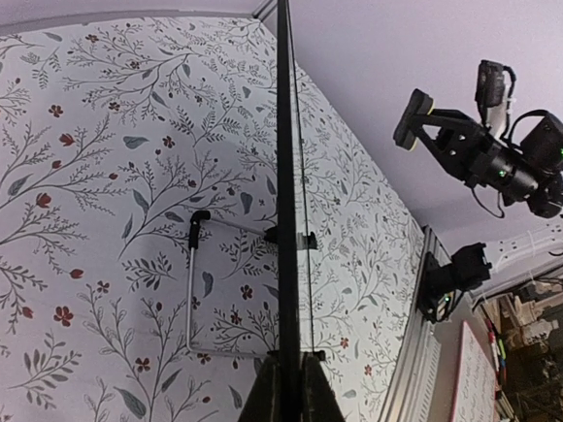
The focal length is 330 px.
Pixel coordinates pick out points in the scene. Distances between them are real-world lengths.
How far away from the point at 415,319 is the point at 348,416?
283 millimetres

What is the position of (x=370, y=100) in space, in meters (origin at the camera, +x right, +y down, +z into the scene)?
(0.219, -0.273, 0.766)

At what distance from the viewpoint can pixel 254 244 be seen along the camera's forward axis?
40.2 cm

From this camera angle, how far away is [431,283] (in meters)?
0.650

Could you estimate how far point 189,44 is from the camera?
1.632 feet

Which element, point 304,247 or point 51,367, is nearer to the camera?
point 51,367

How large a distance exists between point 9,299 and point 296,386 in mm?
246

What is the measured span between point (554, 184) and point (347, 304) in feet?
1.125

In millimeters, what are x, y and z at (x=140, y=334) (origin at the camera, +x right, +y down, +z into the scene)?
(-124, 109, 261)

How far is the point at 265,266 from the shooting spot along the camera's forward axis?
39.7cm

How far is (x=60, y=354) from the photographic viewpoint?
0.206 m

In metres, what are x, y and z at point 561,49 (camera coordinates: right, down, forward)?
(0.616, -0.350, 0.483)

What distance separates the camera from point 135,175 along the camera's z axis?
330 millimetres

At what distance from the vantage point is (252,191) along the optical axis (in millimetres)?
444

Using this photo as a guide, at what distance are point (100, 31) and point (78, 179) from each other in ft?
0.816

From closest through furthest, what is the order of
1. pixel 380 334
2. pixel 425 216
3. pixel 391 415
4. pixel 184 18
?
pixel 391 415, pixel 380 334, pixel 184 18, pixel 425 216

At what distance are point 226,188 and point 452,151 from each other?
279mm

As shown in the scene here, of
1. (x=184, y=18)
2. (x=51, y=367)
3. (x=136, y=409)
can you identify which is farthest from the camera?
(x=184, y=18)

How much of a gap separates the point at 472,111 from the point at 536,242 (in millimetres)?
330

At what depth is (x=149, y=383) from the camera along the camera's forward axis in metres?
0.244

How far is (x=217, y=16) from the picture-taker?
0.607 metres

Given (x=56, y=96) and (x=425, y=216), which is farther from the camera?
(x=425, y=216)

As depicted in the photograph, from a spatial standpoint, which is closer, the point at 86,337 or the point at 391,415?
the point at 86,337
